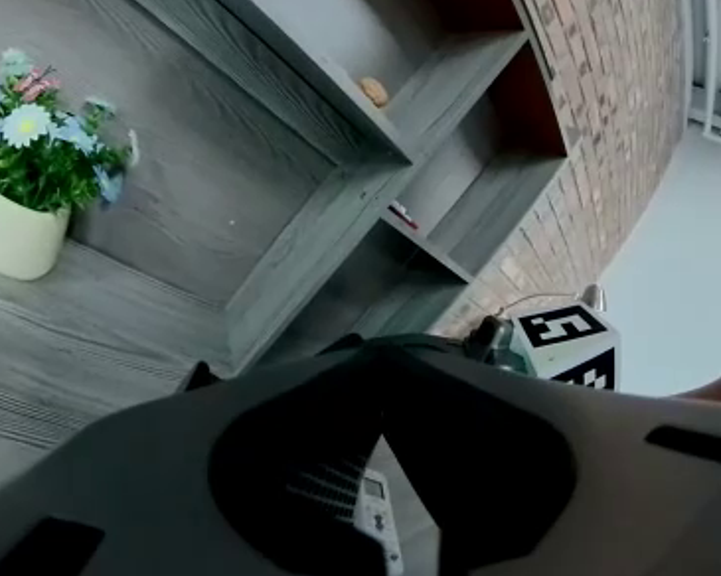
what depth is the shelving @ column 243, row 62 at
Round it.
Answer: About 24 centimeters
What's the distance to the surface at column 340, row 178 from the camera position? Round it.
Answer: About 36 centimeters
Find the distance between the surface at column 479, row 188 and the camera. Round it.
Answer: About 51 centimeters
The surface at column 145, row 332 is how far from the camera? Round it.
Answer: About 31 centimeters
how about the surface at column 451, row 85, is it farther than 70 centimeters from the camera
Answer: No
